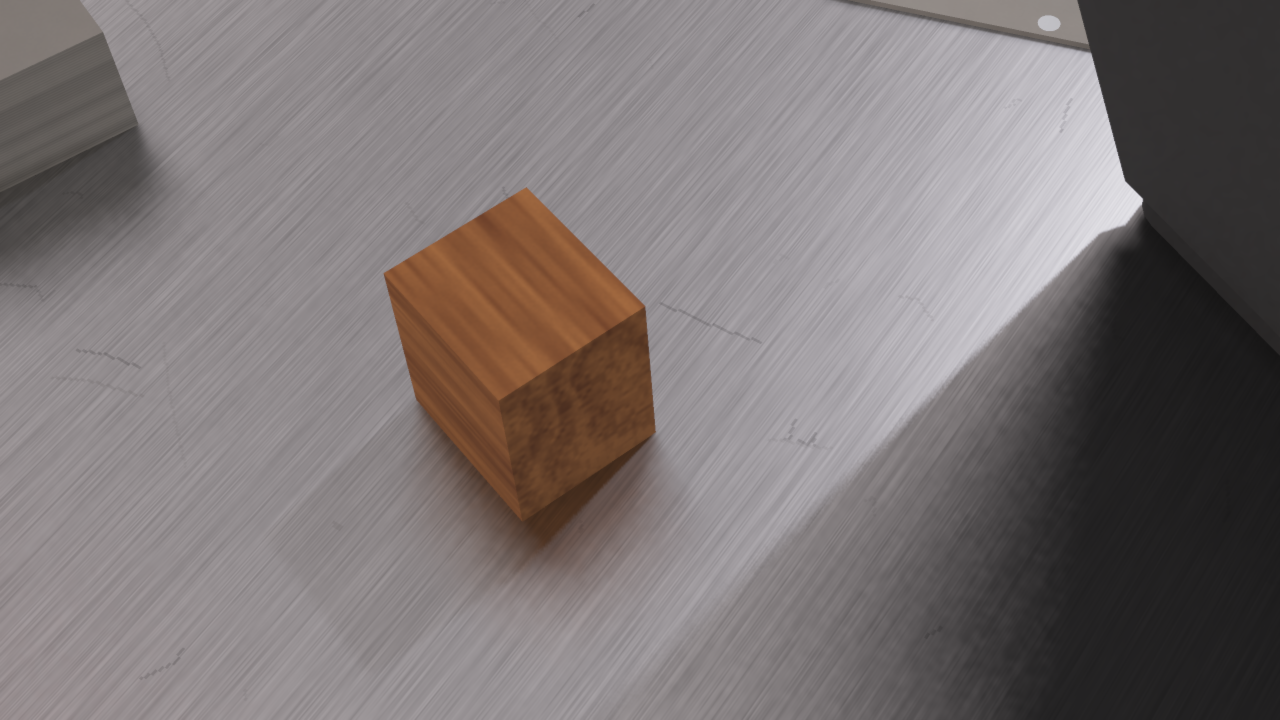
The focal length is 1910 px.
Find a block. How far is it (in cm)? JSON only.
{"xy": [525, 351], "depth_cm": 34.2}
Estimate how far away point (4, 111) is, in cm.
41.2
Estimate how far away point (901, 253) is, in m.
0.40
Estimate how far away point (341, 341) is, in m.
0.40
